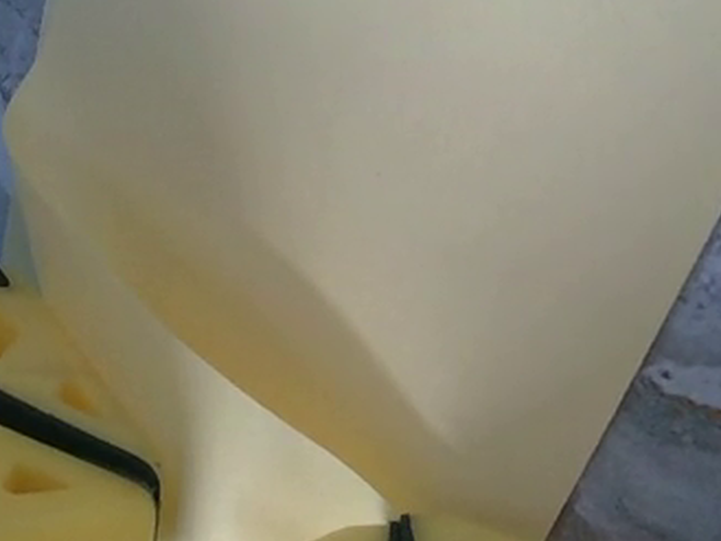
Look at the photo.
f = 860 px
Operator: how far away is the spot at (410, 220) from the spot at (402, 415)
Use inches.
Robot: Estimated: 0.9 in.
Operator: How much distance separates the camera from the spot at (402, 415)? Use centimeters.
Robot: About 9.9 cm.
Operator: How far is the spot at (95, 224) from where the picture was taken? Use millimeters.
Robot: Approximately 124 mm.
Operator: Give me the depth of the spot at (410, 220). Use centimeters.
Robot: I'd estimate 9.4 cm.
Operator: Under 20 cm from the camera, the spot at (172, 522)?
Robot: yes
